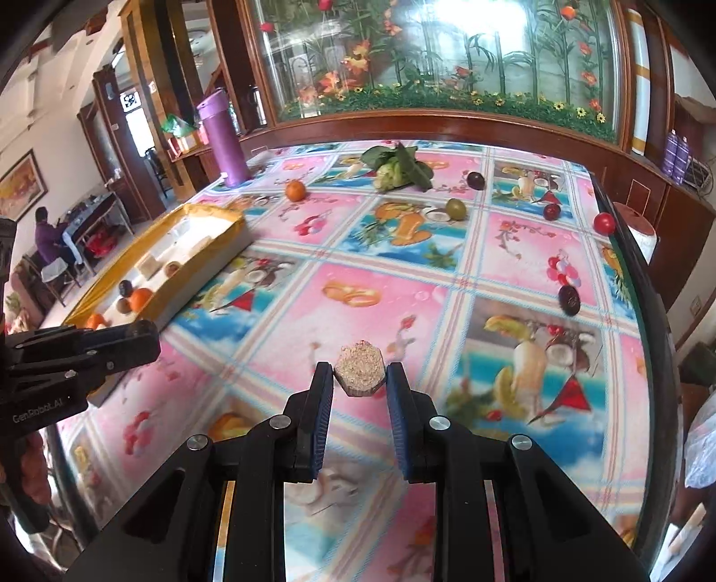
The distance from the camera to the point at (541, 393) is 0.144m.
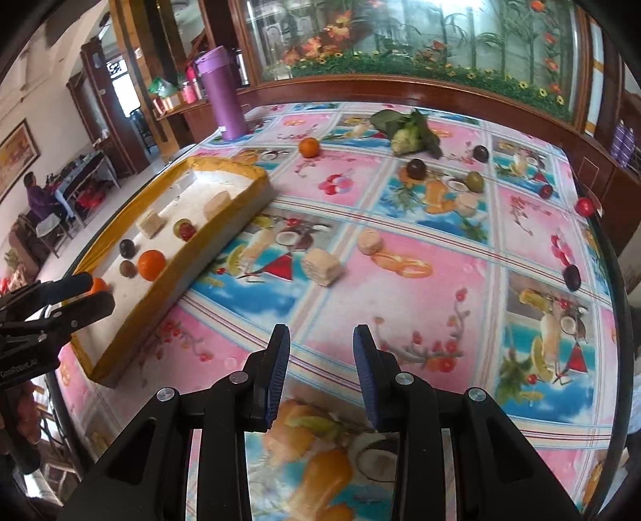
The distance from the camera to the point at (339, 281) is 0.200m.
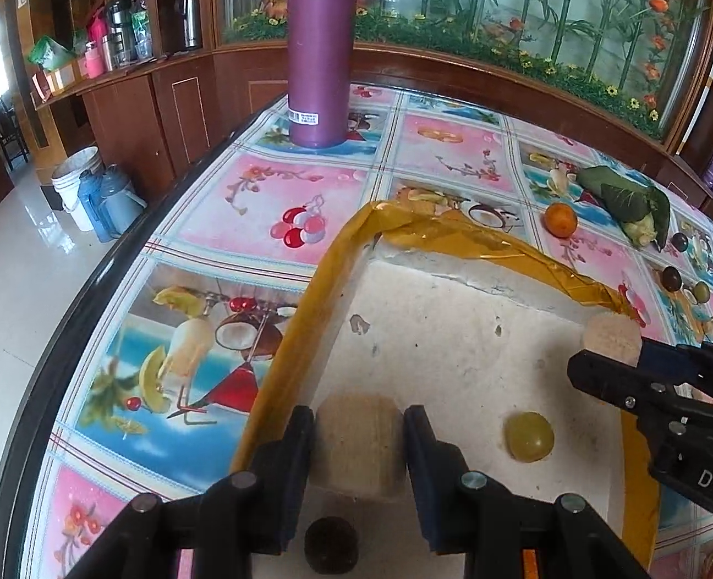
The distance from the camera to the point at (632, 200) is 0.280m.
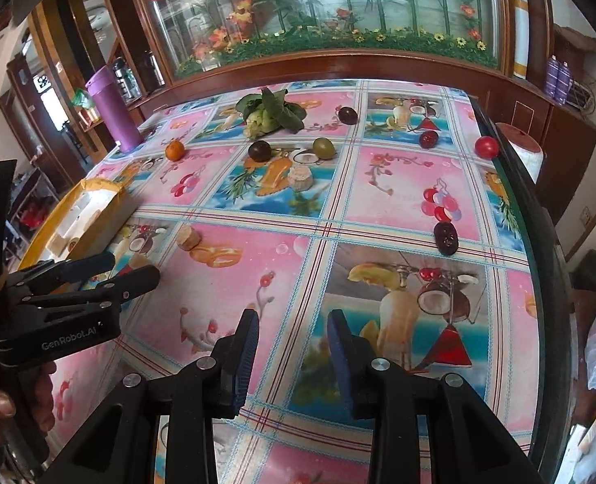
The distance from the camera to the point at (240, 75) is 1.061m.
